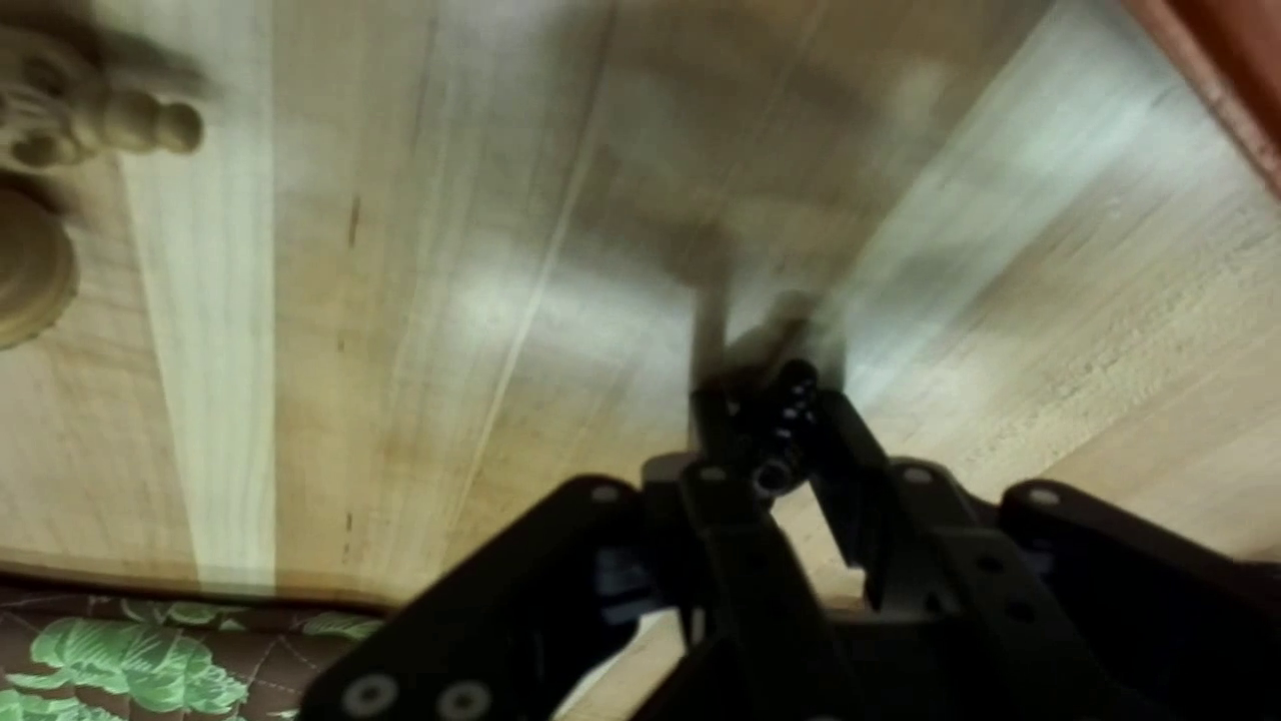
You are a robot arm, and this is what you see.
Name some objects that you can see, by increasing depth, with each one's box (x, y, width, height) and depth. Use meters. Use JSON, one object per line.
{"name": "carved wooden figurine", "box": [0, 26, 203, 146], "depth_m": 0.107}
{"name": "brown floral quilted fabric", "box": [0, 585, 381, 136], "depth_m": 0.259}

